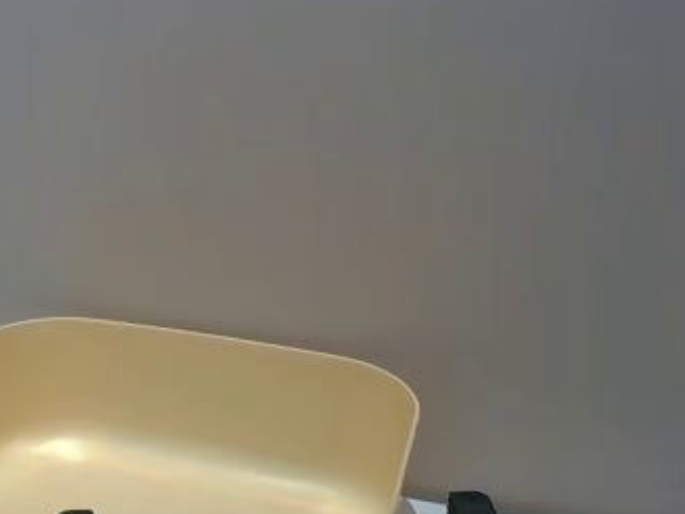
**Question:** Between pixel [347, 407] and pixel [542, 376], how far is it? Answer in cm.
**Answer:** about 9.8 centimeters

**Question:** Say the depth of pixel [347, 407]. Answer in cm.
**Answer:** about 42.1 centimeters

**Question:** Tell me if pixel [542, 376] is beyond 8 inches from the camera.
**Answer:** yes

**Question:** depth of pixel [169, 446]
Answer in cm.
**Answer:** about 44.9 centimeters

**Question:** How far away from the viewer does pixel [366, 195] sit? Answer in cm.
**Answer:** about 39.7 centimeters

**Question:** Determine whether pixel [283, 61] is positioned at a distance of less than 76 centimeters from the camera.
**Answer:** yes

